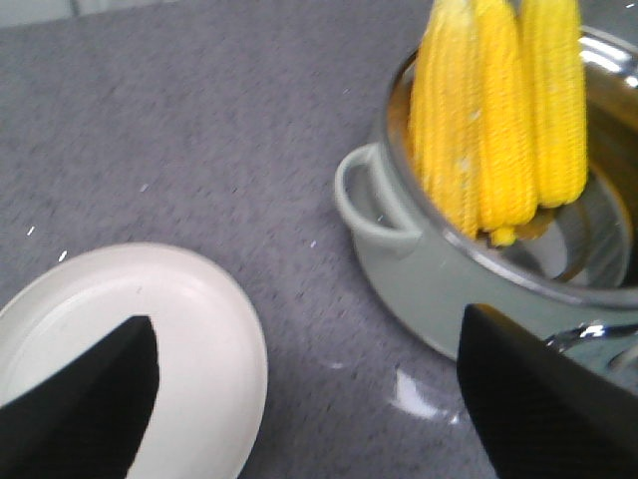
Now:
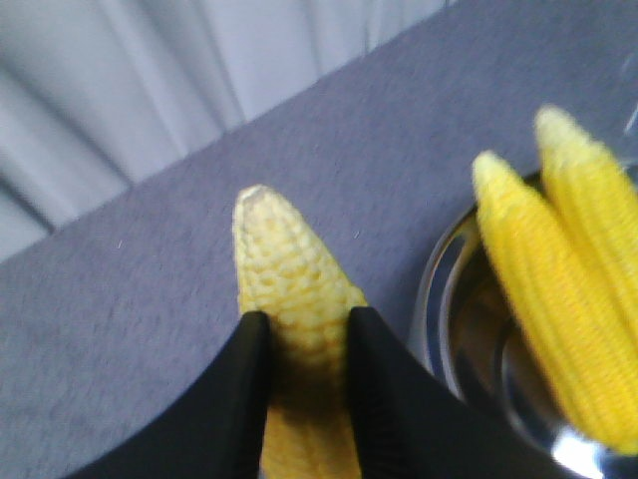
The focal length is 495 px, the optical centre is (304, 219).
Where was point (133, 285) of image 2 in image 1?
[137, 79]
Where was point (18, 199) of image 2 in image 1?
out of view
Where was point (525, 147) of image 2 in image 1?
hidden
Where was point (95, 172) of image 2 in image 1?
out of view
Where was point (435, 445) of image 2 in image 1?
on the gripper
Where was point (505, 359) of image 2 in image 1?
hidden
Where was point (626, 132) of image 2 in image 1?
hidden
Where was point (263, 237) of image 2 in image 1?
out of view
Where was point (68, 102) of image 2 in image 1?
out of view
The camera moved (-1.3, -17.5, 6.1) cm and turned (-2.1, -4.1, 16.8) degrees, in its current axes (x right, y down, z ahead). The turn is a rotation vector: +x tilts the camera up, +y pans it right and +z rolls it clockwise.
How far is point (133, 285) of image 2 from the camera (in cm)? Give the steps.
Match in image 1: (137, 79)
Lens distortion: small
With the camera's turn undone = (137, 79) rotated by (2.1, 4.1, -16.8) degrees = (139, 112)
Disparity in y = 112 − 285 = -173 px
Pixels from centre = 112 − 219 = -107 px
Depth = (focal length × move down − pixels from centre × move ahead) / disparity = (495 × (-17.5) − (-107) × 6.1) / (-173) = (-8662.5 − (-652.7)) / (-173) = -8009.8 / (-173) = 46.3 cm
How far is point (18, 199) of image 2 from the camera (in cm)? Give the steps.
Match in image 1: out of view, so can't triangulate
Depth by eye ≈ 47.4 cm
